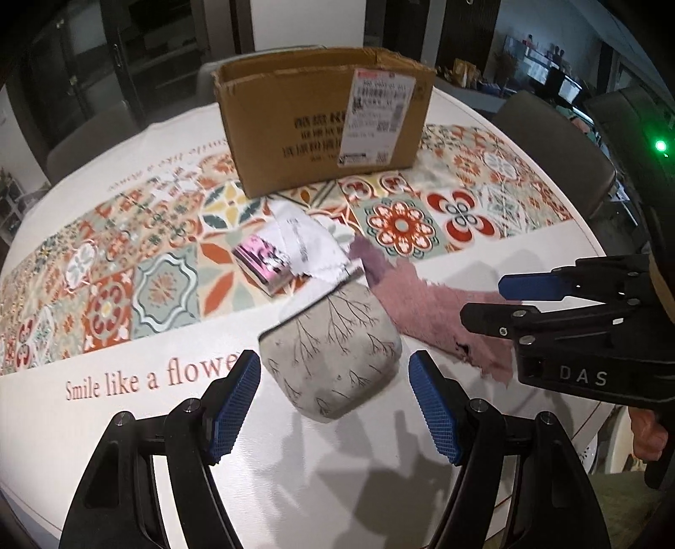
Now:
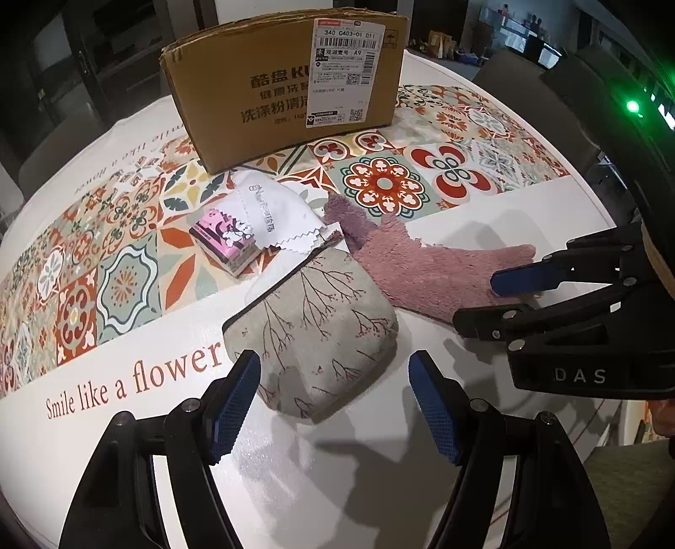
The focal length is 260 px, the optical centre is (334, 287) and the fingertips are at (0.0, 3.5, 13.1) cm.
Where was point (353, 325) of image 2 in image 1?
[367, 345]
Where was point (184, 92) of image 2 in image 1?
[235, 124]
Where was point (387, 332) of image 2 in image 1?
[393, 353]
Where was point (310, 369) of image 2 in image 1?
[331, 376]
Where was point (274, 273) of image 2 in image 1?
[305, 297]
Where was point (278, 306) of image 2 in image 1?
[308, 325]
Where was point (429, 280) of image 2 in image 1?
[430, 314]
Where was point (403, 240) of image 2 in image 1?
[412, 279]
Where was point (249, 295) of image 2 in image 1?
[283, 313]
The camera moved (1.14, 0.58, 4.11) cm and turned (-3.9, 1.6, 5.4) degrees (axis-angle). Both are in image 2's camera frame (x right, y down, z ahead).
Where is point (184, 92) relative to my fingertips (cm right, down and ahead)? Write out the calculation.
Match in image 1: (235, 124)
Lens distortion: too large to triangulate
Depth ≈ 14.5 cm
Right of the camera ≈ -12.7 cm
Down from the camera ≈ -16.5 cm
From the fingertips = (right, down, depth) - fingertips = (-12.7, -16.5, 14.5) - (0.0, 3.5, 13.1) = (-12.7, -20.0, 1.4) cm
Would closing now pinch that exact spot? no
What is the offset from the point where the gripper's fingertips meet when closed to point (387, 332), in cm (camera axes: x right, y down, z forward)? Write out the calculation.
Match in image 1: (393, 353)
Lens distortion: small
Corrected for the turn = (393, 353) rotated by (3.9, -1.6, -5.4) degrees = (390, 329)
Disparity in x = 390 - 387 = 3 px, too small to triangulate
Depth ≈ 13.7 cm
Right of the camera = (x - centre x) * depth / focal length = (387 - 334) * 13.7 / 260 = 2.8 cm
Down from the camera = (y - centre y) * depth / focal length = (332 - 287) * 13.7 / 260 = 2.4 cm
From the fingertips = (right, down, depth) - fingertips = (2.8, 2.4, 13.7) - (0.0, 3.5, 13.1) = (2.8, -1.1, 0.6) cm
Would closing now pinch that exact spot? maybe
